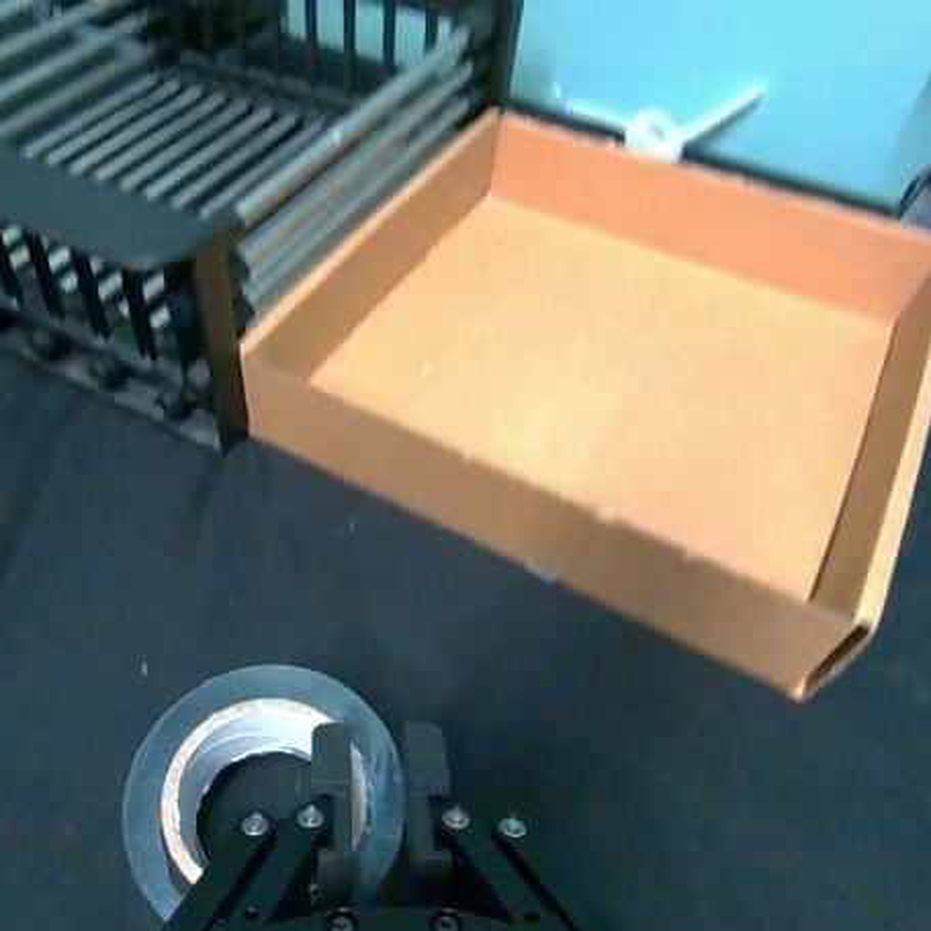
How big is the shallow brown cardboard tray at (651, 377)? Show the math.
Real size ≈ 20.2 cm
Opposite edges: (362, 227), (911, 488)
Size in the image = √((911 - 362)² + (488 - 227)²) = 608 px
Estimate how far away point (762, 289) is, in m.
0.348
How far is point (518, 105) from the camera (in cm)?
46.7
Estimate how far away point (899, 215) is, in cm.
32.2
